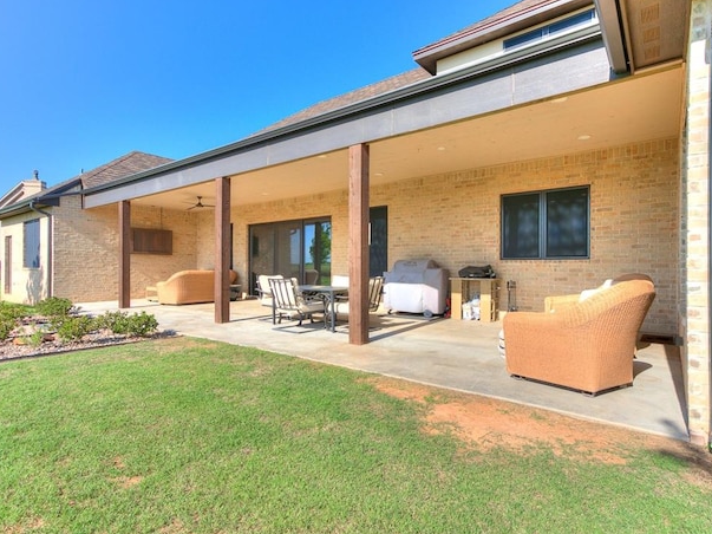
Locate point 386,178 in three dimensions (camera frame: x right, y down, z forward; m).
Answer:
(0.78, -2.24, 9.44)

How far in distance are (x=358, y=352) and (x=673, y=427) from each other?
331cm

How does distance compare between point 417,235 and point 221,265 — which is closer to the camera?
point 221,265

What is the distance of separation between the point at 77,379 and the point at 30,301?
39.3 ft

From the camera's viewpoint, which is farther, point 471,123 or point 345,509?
point 471,123

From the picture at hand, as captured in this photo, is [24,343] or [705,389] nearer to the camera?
[705,389]

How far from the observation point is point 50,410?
3.18m

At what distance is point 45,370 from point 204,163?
5.35m

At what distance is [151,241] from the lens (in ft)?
45.3

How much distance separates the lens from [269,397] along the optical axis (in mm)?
3413

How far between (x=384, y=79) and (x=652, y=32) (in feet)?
27.9

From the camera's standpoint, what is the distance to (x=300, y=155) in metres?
6.57

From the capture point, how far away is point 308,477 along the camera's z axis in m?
2.14

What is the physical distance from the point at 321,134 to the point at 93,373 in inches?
180

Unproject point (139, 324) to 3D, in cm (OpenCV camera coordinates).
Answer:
(-355, 94, 623)

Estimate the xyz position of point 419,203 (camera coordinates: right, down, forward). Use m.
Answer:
(1.62, -1.61, 9.46)

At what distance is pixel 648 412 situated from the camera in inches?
118

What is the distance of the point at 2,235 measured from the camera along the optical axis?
1539 centimetres

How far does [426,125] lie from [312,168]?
366 centimetres

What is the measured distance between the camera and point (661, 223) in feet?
20.9

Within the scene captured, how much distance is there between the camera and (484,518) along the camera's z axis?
1.79m

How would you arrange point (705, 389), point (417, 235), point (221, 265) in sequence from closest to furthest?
point (705, 389)
point (221, 265)
point (417, 235)

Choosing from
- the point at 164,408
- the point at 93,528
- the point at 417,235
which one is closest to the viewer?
the point at 93,528
